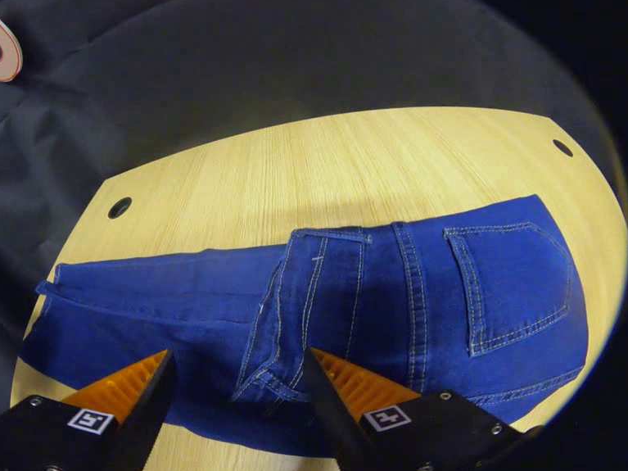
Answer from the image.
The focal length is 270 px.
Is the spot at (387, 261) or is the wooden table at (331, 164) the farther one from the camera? the wooden table at (331, 164)
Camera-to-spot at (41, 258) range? 16.9 in
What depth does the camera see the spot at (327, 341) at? 6.3 in
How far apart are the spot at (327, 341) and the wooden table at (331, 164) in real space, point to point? 10.6 in
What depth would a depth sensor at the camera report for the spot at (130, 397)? 2.8 in
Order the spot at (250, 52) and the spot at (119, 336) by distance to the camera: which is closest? the spot at (119, 336)
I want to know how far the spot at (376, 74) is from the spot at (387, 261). 14.0 in
